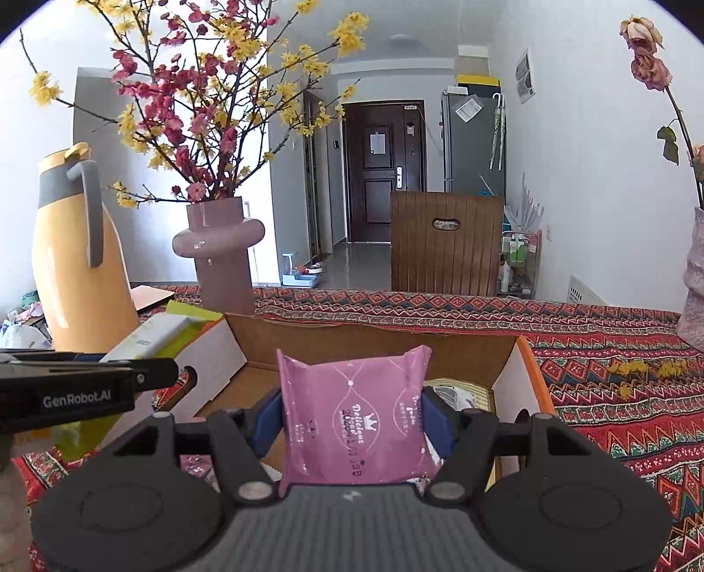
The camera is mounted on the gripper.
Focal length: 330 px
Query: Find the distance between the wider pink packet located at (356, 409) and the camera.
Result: 0.124 m
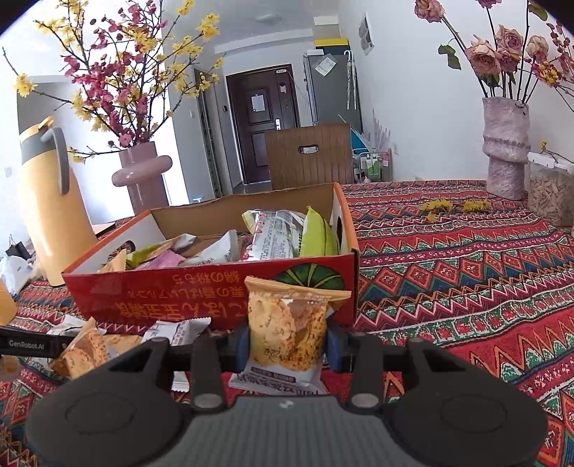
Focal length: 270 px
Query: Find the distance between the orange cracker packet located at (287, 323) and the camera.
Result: 0.119 m
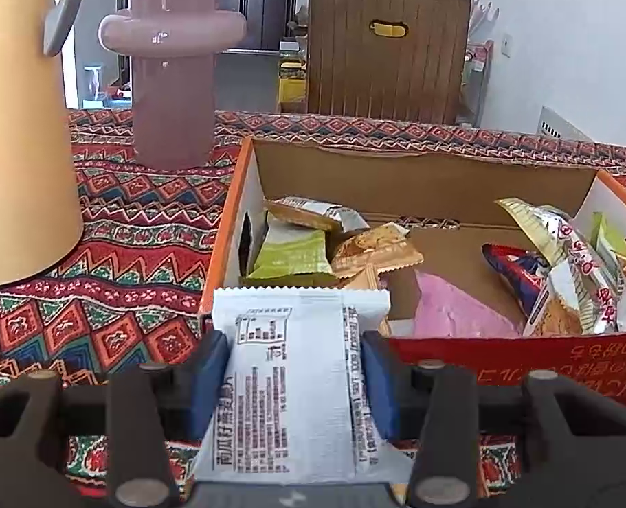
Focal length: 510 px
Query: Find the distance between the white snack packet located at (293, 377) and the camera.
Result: 0.124 m
